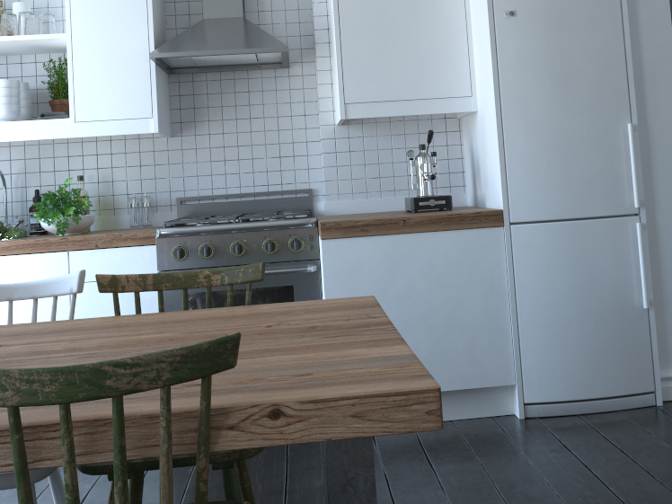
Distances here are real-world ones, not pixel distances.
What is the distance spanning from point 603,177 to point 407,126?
1.07 meters

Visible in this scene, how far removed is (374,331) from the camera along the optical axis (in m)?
1.73

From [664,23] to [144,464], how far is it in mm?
2859

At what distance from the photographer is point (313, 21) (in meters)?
3.94

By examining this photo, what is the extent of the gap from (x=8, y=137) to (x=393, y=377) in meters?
2.97

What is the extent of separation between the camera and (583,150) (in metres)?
3.33

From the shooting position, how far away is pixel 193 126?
161 inches

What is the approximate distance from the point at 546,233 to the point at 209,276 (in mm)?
1651

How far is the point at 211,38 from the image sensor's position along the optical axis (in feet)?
12.0

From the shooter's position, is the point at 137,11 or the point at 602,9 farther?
the point at 137,11

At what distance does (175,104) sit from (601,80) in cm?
213

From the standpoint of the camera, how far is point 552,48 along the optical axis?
10.8ft

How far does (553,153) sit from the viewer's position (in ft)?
10.9

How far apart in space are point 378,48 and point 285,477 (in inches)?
74.0

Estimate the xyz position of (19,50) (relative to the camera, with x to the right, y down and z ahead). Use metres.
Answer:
(-1.58, -1.00, 3.91)

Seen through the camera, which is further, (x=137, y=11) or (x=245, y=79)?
(x=245, y=79)

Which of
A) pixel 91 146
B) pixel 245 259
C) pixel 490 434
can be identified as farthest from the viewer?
pixel 91 146

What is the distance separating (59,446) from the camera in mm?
1190

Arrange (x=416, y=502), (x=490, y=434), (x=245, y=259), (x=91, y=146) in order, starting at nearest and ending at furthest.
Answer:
1. (x=416, y=502)
2. (x=490, y=434)
3. (x=245, y=259)
4. (x=91, y=146)

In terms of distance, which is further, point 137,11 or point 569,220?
point 137,11

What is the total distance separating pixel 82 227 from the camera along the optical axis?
12.4ft

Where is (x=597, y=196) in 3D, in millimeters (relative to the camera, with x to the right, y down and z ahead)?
(1122, -236, 3355)

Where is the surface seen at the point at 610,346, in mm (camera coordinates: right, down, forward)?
(1163, 395, 3406)
